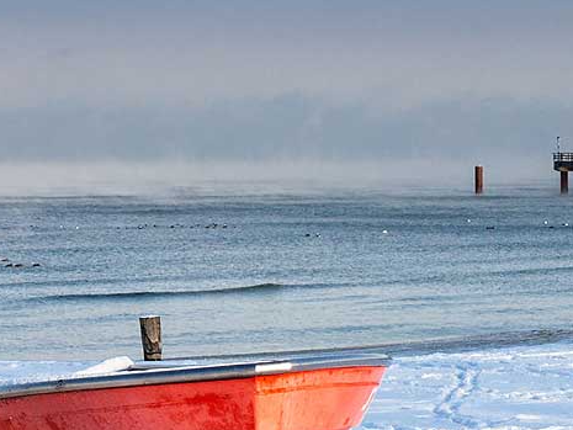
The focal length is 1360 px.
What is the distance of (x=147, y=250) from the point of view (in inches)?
2345

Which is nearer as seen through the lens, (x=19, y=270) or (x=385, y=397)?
(x=385, y=397)

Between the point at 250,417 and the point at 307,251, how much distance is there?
49846 mm

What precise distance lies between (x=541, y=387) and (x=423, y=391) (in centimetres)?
126

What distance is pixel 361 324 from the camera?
93.6 feet

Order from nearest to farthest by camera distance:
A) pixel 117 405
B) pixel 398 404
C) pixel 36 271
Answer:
pixel 117 405
pixel 398 404
pixel 36 271

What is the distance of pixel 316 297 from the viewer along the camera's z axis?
3537 centimetres

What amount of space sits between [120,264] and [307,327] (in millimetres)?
22692

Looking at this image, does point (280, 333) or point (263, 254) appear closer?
point (280, 333)

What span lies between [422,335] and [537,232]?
44.9 meters

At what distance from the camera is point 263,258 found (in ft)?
173

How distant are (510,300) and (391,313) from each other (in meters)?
4.07

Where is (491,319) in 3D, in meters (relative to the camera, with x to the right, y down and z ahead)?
(4.32, 2.21, 28.46)

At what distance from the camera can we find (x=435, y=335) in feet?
84.7

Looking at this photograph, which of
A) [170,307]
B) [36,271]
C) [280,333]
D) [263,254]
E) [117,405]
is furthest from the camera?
[263,254]

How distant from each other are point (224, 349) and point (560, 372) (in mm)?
11043

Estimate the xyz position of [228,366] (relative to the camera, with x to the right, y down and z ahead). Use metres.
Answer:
(-0.29, 0.76, 6.78)

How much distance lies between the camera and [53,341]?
85.2ft

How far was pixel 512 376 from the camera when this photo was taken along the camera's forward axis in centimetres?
1522

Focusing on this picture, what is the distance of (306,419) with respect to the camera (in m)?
7.09

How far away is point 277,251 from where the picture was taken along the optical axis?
56.7 m

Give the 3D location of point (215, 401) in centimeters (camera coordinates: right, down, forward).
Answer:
(-36, 93, 679)

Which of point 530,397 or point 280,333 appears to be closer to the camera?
point 530,397
